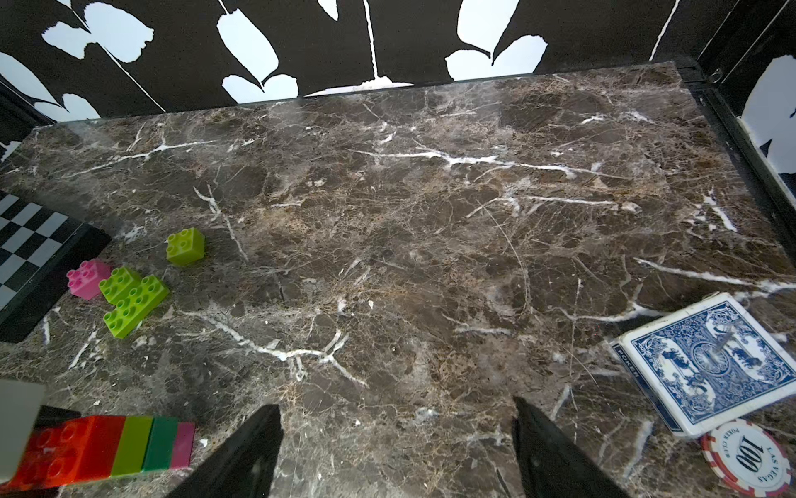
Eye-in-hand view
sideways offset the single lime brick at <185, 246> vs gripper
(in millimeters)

245 mm to the left, more or less.

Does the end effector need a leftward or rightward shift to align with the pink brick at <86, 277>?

It's left for the pink brick at <86, 277>.

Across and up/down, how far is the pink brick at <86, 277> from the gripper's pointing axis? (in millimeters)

The gripper should go 363 mm to the left and 78 mm down.

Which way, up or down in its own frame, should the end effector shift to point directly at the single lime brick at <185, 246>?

Move the gripper down.

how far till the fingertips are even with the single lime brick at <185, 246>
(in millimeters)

229 mm more.

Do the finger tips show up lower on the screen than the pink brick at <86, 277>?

Yes.

